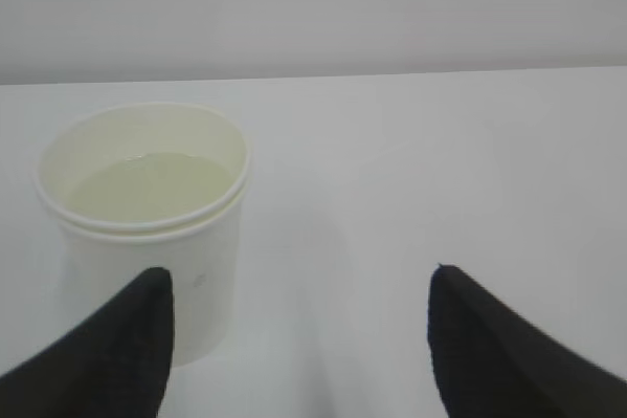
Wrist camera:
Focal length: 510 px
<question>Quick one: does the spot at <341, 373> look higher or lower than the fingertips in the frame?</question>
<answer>lower</answer>
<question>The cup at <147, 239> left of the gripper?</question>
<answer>yes</answer>
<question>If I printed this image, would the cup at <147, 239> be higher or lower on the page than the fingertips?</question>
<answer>higher</answer>
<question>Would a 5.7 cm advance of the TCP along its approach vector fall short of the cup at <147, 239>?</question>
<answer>no</answer>
